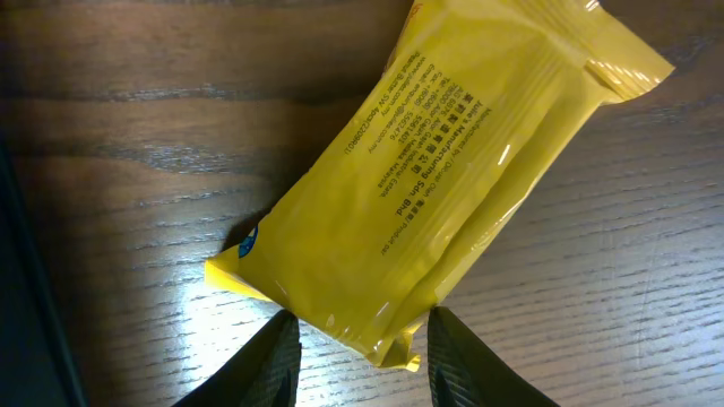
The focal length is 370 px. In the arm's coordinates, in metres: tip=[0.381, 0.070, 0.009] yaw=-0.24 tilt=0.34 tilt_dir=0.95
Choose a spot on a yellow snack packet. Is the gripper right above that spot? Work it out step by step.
Yellow snack packet: pixel (368, 242)
Spot straight below the gripper: (357, 336)
Offset right in the image ≈ 0.002 m
Offset up in the image ≈ 0.025 m
Image right, in the arm's axes = (cos(yaw), sin(yaw)) = (cos(-0.24), sin(-0.24)) = (0.971, -0.238)
Image up, in the arm's axes = (-sin(yaw), cos(yaw)) = (0.238, 0.971)
Move = offset right · image right + offset up · image up = 0.002 · (0.971, -0.238) + 0.025 · (0.238, 0.971) = (0.008, 0.024) m
Goal = tip + move = (0.381, 0.070) + (0.008, 0.024) = (0.389, 0.094) m
Distance to move = √(0.008² + 0.024²) = 0.025 m
Lined up (within 0.02 m)? 0.025 ≥ 0.02, so no
